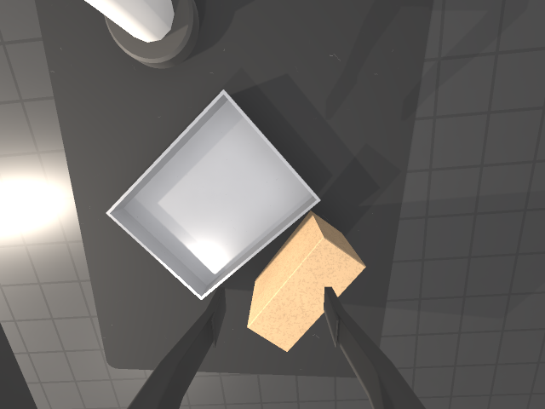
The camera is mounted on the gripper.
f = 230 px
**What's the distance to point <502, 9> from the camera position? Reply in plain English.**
23.3cm from the camera.

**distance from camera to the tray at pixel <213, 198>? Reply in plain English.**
That's 28.6cm.

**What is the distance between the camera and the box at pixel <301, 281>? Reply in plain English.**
21.6cm, roughly.

